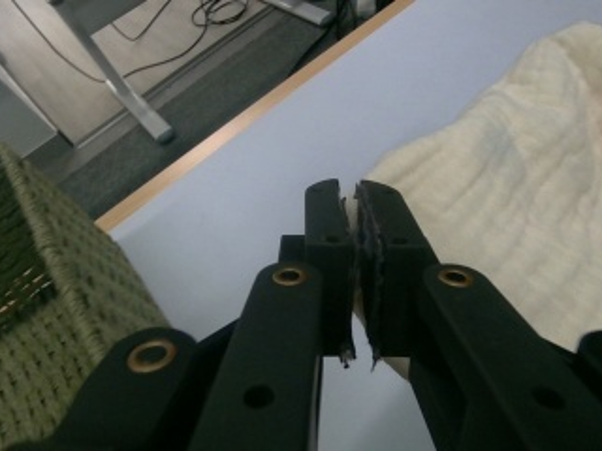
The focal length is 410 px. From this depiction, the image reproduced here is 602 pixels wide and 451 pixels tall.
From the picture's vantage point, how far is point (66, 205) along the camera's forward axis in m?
0.269

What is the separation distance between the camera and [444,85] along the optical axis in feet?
1.149

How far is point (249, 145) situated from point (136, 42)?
177.7 cm

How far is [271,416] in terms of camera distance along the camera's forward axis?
1.96 inches

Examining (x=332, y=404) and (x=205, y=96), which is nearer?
(x=332, y=404)

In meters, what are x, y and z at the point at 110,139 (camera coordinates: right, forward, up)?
(-0.678, 1.486, 0.305)

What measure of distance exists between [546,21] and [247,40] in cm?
146.9

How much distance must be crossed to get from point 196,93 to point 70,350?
1.380m

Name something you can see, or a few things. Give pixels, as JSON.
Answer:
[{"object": "folded cream cloth", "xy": [582, 179]}]

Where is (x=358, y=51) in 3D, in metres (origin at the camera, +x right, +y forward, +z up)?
(0.057, 0.403, 0.173)

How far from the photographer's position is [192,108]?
4.866 feet

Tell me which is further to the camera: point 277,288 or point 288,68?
point 288,68

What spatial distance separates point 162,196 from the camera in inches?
14.22

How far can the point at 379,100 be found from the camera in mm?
360

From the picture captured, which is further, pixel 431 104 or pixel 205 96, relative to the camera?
pixel 205 96

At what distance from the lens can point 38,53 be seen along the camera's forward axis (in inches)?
77.70

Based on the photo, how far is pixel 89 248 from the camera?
0.244 meters
